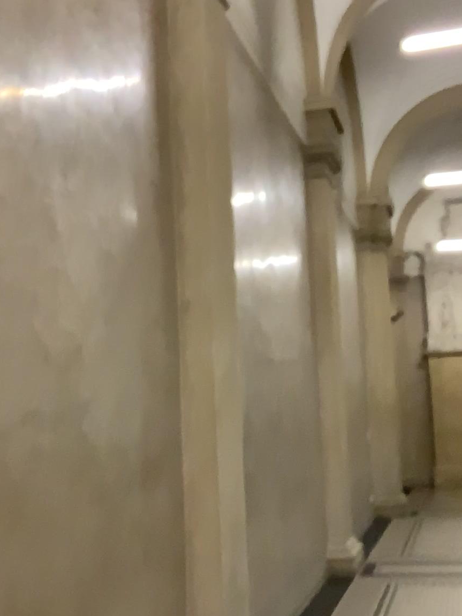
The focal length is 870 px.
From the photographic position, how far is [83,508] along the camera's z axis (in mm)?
3251

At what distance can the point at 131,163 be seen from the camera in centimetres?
398

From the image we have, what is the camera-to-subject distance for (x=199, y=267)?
14.7 feet

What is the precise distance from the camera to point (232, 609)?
451 centimetres

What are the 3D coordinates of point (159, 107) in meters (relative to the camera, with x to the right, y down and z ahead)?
(-0.35, -1.00, 4.38)

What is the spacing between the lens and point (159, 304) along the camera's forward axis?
4.18 m

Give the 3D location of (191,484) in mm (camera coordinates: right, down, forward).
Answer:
(-193, 880, 4338)

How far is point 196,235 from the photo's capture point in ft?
14.7

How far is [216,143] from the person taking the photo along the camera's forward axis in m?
4.65

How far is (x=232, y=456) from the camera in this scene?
4611mm

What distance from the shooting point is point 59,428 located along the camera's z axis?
3.12 m

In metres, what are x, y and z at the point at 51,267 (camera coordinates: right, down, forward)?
(-0.64, -0.14, 3.15)
